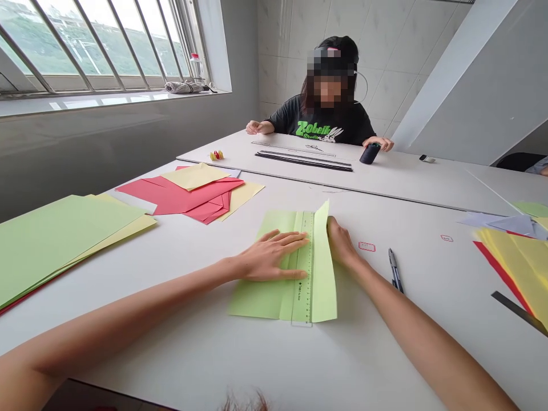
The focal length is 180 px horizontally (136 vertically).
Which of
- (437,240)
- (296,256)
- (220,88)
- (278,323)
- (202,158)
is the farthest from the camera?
(220,88)

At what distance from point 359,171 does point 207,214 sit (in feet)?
1.910

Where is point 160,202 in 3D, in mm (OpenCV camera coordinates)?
(-284, -11, 503)

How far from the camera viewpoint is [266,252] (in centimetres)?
32.9

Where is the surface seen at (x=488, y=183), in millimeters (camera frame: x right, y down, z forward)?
(968, -133, 687)

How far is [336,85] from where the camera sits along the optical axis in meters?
0.713

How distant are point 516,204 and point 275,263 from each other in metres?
0.959

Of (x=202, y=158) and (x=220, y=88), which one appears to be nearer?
(x=202, y=158)

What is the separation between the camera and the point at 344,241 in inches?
12.91

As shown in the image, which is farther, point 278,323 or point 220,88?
point 220,88

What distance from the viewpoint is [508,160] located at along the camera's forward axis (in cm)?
109.9

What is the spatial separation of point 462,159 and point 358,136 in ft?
2.054

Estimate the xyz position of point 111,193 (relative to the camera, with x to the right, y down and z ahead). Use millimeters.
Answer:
(-411, -40, 526)

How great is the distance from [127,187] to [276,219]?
0.432 m

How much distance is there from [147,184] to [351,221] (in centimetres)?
58.6

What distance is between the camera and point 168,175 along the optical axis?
2.008ft

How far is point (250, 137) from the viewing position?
937 mm

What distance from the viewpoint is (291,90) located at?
4.941 feet

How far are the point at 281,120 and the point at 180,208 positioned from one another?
0.870 metres

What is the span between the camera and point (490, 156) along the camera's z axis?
31.52 inches

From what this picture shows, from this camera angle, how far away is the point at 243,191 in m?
0.551

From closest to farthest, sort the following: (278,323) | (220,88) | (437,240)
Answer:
(278,323), (437,240), (220,88)

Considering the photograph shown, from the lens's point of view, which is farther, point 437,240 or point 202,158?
point 202,158
